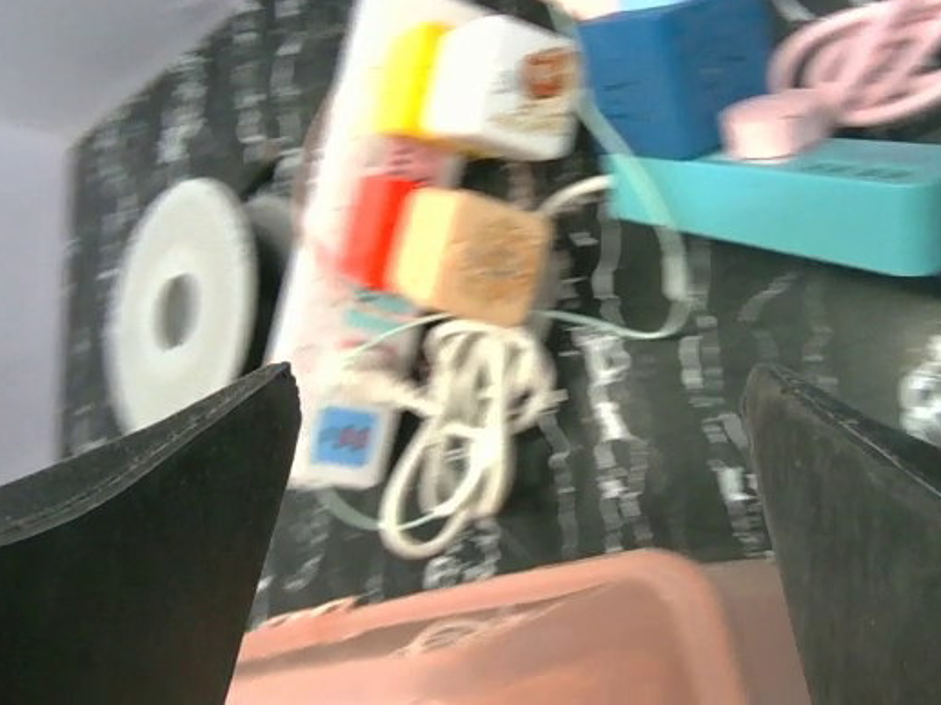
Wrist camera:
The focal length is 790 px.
- range to the long white socket strip from gripper tips: 33 centimeters
